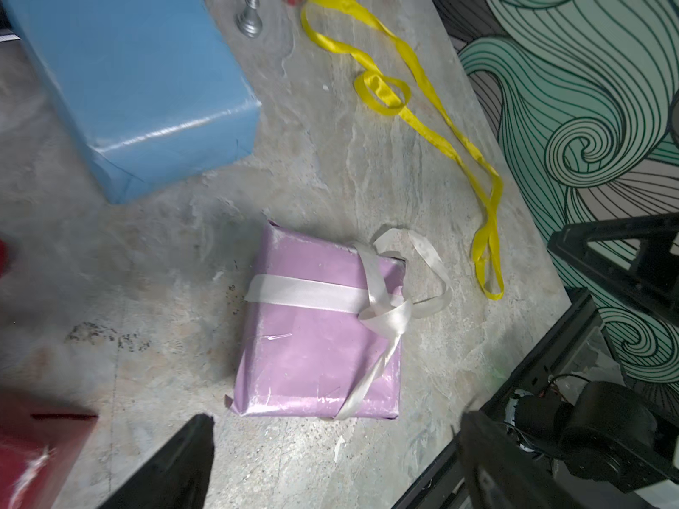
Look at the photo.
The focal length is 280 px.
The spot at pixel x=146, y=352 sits 24.1 centimetres from the camera.
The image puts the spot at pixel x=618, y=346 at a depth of 55.2 centimetres.
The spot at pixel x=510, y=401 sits 38.6 centimetres from the camera.
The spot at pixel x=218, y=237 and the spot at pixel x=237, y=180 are 6.3 centimetres apart.
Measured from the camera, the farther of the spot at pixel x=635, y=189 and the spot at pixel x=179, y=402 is the spot at pixel x=635, y=189.
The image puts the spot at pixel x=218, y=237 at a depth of 28.8 centimetres.
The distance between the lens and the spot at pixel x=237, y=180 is 30.9 centimetres.
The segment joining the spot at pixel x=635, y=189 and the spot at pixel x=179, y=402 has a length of 69.9 centimetres.
